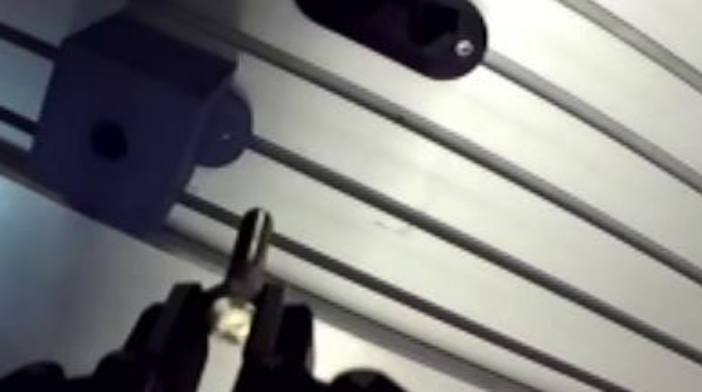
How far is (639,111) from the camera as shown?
359 millimetres

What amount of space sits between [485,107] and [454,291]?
114 mm

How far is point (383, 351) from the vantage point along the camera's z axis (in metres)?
0.417

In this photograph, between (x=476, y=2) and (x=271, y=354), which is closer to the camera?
(x=271, y=354)

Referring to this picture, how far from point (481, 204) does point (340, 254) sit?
0.286 feet

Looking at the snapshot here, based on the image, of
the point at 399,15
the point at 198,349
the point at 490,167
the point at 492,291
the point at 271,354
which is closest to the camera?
the point at 271,354

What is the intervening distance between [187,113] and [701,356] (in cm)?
37.1

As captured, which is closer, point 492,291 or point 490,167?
point 490,167

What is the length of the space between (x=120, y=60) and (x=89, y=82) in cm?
1.7

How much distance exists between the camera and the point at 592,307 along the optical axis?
1.363 feet

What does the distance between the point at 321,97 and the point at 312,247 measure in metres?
0.091

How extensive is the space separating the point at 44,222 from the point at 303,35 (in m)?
0.194

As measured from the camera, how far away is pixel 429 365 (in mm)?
422

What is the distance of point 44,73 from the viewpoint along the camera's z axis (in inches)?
14.56

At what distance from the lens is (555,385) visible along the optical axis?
440 millimetres

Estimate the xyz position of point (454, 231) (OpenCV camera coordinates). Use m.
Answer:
(0.060, 0.020, 0.402)

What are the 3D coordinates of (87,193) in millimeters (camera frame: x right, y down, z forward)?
(-128, -2, 322)

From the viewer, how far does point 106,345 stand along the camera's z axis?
1.412 ft

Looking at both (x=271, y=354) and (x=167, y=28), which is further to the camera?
(x=167, y=28)

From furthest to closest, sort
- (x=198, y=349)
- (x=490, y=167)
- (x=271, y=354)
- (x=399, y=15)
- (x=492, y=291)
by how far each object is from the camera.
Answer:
(x=492, y=291), (x=490, y=167), (x=399, y=15), (x=198, y=349), (x=271, y=354)

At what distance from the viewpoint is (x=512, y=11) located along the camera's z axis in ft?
1.125

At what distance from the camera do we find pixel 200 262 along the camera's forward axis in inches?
16.00

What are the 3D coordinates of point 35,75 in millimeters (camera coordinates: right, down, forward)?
(-182, -72, 370)
